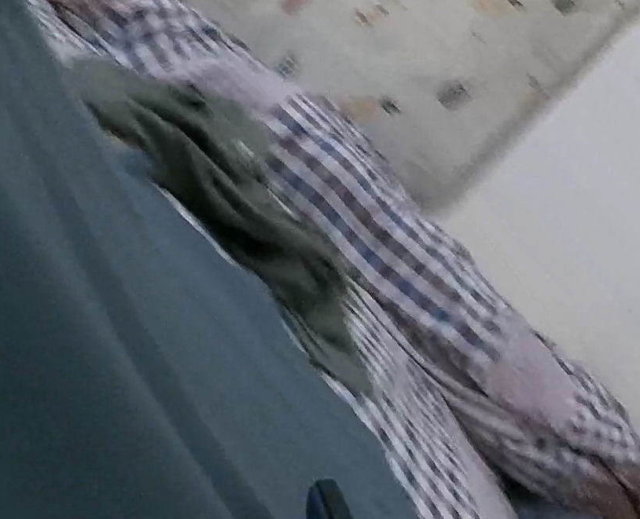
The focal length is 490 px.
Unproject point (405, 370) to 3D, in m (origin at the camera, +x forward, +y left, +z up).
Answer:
(0.752, -0.138, -0.171)

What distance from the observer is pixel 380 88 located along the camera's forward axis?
1.365 m

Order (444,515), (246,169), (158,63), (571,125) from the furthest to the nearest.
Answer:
(571,125) → (158,63) → (246,169) → (444,515)

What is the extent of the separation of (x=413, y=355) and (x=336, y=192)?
0.339m

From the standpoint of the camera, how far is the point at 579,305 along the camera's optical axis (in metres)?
1.343

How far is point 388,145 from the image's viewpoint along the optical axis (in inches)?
53.92

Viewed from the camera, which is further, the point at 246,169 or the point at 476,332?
the point at 476,332

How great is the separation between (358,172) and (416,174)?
49.7 centimetres

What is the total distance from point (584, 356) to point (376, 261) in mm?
883

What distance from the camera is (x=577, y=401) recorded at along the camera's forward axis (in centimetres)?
94.1

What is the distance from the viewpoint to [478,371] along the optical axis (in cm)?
90.4

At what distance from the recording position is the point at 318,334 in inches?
16.96

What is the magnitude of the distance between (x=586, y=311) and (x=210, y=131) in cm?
130.8

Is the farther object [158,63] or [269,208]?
[158,63]

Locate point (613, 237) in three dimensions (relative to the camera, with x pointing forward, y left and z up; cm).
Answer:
(133.1, -92.7, 12.3)

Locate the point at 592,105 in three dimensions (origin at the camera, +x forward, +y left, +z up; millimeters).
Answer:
(1322, -876, 532)

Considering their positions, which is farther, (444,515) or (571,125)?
(571,125)

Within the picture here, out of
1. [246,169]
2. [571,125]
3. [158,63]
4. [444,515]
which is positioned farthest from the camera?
[571,125]

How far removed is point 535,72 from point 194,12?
999mm

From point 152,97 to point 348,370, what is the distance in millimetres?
314

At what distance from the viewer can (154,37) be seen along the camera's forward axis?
880mm

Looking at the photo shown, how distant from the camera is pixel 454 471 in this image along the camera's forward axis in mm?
547

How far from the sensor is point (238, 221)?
43.4 centimetres
